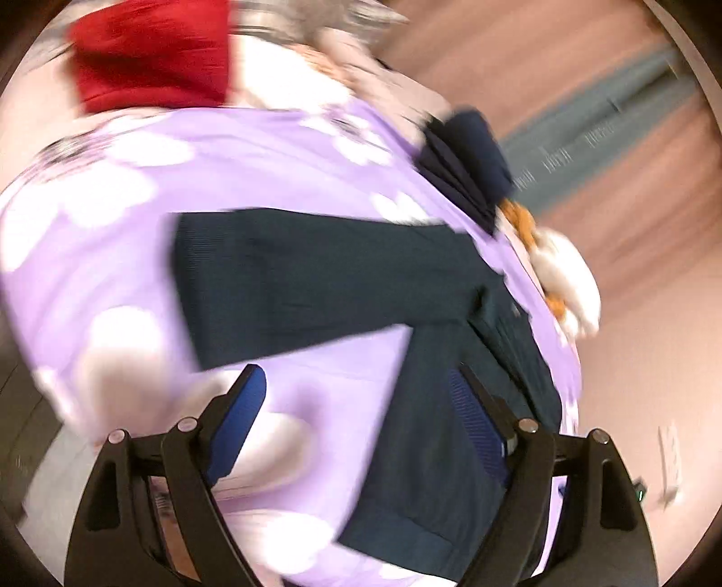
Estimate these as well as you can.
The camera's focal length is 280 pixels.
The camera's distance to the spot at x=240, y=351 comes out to 196mm.
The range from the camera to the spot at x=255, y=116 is 346mm.
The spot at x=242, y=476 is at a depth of 150mm.
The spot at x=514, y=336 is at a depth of 579mm.
